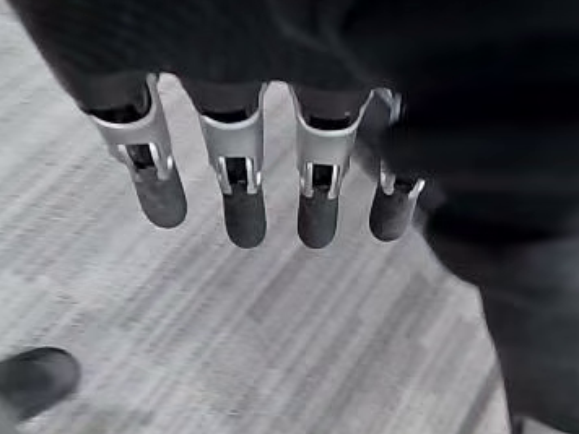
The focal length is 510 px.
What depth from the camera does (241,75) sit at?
0.273 ft

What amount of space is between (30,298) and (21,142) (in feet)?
0.575

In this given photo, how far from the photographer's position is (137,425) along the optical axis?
0.552 m

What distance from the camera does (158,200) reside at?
0.551ft

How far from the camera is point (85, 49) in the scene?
0.276 feet

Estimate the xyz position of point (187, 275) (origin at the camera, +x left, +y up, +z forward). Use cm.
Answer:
(12.4, -7.3, 62.8)

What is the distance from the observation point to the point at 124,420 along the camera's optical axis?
0.549 meters

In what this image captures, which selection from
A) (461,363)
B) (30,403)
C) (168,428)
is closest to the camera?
(30,403)

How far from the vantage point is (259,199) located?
18.0 centimetres

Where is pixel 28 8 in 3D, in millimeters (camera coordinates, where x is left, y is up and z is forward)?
(36, 28, 80)

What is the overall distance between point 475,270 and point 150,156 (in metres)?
0.105

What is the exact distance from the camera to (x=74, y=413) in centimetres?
53.3

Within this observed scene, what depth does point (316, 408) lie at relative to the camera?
2.078ft

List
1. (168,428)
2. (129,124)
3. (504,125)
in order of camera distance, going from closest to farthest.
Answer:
(504,125) → (129,124) → (168,428)

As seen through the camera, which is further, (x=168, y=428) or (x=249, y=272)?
(x=249, y=272)

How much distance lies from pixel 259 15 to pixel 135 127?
0.213 ft

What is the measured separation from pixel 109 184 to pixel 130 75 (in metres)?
0.560

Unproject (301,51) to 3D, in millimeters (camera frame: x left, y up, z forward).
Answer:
(-2, 22, 76)

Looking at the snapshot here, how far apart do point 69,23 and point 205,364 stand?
1.847 ft

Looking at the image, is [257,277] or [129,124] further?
[257,277]

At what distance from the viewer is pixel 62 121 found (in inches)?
24.84

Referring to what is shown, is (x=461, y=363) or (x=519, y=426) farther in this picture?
(x=461, y=363)
